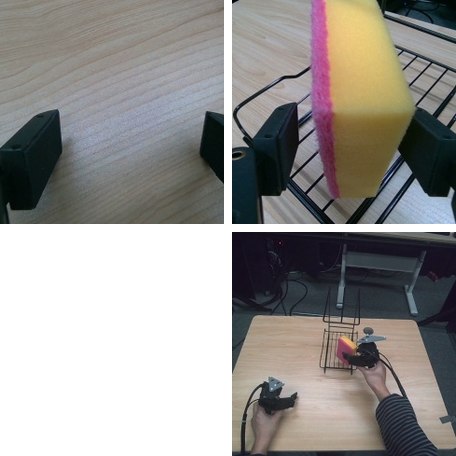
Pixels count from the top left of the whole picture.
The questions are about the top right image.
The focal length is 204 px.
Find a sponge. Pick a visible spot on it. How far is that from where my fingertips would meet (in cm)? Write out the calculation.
Where the fingertips would meet: at (347, 123), depth ~ 11.2 cm
Sponge: at (363, 93), depth ~ 5.7 cm
Forward = object depth - fingertip depth = 5.7 - 11.2 = -5.5 cm
Right of the fingertips ~ 0.0 cm
Down from the fingertips ~ -1.2 cm
Total distance = sqrt(forward**2 + right**2 + down**2) = sqrt((-5.5)**2 + 0.0**2 + (-1.2)**2) = 5.6 cm
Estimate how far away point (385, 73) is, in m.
0.062
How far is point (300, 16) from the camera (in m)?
0.381
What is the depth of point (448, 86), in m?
0.242
